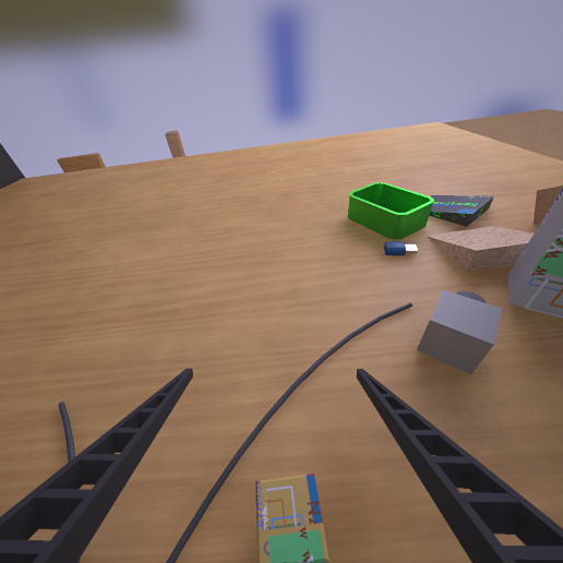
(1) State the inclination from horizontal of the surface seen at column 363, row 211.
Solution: Approx. 90 degrees
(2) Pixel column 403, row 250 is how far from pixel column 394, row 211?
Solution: Approx. 10.0 centimetres
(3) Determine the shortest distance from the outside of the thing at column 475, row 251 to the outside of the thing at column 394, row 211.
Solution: Approx. 1.3 centimetres
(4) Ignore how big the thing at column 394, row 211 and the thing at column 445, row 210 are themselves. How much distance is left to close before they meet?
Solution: Approx. 1.4 centimetres
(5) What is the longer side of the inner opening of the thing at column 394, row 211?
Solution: Approx. 7.9 centimetres
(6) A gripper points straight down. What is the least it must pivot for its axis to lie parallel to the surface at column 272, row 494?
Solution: Approx. 90 degrees
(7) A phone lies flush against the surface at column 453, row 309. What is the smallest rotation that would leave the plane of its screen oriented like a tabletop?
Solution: Approx. 0 degrees
